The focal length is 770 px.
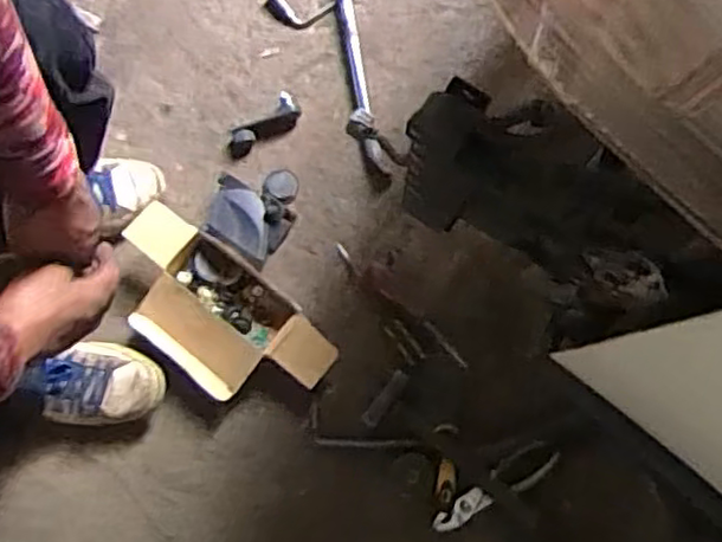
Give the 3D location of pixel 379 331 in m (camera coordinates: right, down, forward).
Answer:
(0.025, 0.083, 1.044)

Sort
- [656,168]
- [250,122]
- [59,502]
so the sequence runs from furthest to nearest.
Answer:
1. [250,122]
2. [59,502]
3. [656,168]

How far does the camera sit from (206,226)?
105.8 cm

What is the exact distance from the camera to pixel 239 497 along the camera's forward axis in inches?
39.58

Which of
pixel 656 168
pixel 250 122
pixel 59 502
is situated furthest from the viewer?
pixel 250 122

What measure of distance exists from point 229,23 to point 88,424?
1.987ft

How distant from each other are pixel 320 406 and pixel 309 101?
438 millimetres

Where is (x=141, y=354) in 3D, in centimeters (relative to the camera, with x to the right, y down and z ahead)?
(-28.9, 11.0, 101.2)

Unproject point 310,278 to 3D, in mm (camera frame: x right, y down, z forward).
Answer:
(-70, 11, 1064)

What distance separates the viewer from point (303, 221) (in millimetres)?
1083

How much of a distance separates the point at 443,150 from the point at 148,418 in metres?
0.675

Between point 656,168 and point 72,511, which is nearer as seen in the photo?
point 656,168

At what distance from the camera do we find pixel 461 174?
485 millimetres

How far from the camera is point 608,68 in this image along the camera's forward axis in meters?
0.295

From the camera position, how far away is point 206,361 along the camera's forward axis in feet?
3.297

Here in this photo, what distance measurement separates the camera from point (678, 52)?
0.860 ft

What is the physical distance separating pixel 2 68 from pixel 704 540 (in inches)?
39.61

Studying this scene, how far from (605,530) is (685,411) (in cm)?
51.8

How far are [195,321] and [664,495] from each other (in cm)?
67.0

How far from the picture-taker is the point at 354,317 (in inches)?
41.34

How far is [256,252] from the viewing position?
105.8cm

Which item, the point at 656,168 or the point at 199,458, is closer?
the point at 656,168

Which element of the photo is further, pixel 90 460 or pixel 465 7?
pixel 465 7
